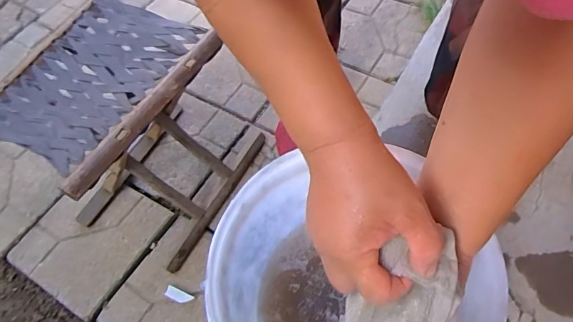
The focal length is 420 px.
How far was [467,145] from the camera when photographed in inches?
11.75

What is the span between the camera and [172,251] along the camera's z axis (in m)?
0.762

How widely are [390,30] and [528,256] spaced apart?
26.55 inches

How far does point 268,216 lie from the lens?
0.479m

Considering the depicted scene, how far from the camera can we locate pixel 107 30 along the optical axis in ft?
2.128

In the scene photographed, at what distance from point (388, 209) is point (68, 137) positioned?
445 mm

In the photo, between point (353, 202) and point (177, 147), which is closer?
point (353, 202)

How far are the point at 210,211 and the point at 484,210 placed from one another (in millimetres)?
567

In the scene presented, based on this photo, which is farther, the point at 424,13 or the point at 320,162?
the point at 424,13

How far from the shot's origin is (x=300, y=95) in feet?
0.968

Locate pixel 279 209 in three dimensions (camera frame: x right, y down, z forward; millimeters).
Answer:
(-8, 57, 486)

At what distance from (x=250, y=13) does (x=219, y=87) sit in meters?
0.672

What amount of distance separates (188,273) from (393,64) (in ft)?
2.057

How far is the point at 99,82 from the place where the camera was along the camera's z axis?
2.005 ft

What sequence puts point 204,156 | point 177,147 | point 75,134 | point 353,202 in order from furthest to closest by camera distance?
1. point 177,147
2. point 204,156
3. point 75,134
4. point 353,202

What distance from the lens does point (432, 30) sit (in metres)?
0.825

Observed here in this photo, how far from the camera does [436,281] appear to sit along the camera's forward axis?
0.967ft

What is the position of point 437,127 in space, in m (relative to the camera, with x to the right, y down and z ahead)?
(0.122, -0.027, 0.326)

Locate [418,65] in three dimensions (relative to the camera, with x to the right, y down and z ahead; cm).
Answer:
(25.7, -18.4, 79.1)

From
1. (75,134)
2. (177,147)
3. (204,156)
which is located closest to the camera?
(75,134)

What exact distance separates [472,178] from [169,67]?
449 mm

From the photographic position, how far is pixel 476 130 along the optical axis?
0.292 meters
